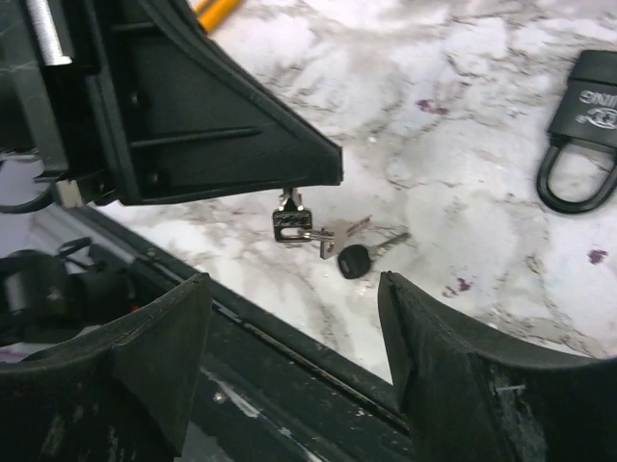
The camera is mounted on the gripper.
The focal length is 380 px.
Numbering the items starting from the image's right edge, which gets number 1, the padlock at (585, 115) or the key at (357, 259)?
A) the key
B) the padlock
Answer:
B)
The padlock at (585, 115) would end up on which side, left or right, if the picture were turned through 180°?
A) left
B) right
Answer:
A)
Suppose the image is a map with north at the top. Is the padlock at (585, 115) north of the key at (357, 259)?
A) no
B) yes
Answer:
B)
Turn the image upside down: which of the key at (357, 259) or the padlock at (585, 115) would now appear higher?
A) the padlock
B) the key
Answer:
B)
